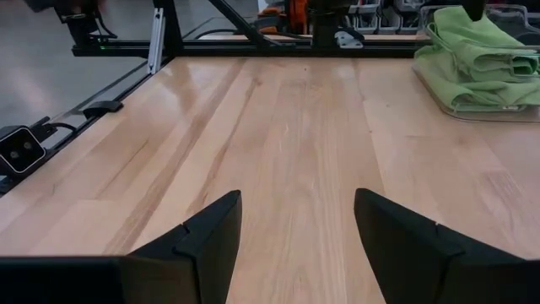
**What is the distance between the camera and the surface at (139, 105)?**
Looks like 467 mm.

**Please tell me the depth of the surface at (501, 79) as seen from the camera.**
The depth is 367 mm.

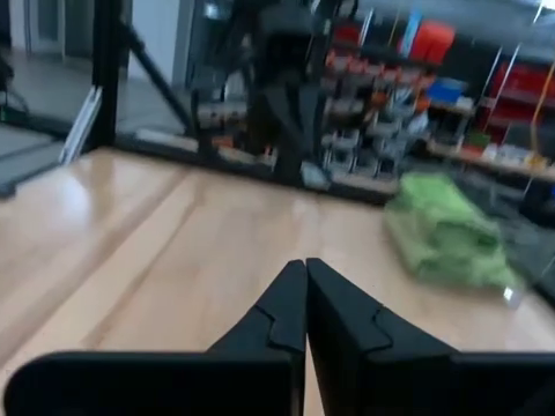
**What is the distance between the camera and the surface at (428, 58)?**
Looks like 2236 mm.

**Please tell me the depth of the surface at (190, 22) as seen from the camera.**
The depth is 4684 mm.

